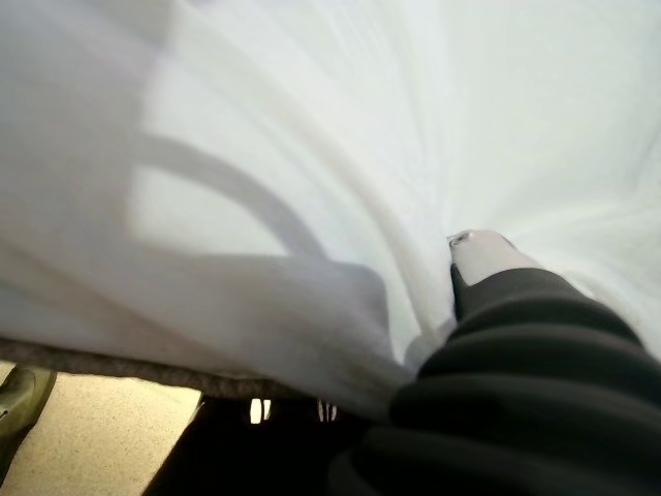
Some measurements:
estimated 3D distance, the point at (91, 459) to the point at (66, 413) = 5.8cm.
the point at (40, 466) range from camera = 34.5cm.
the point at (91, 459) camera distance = 34.9cm.
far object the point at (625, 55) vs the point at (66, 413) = The point at (66, 413).
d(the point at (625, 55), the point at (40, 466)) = 57.4cm.
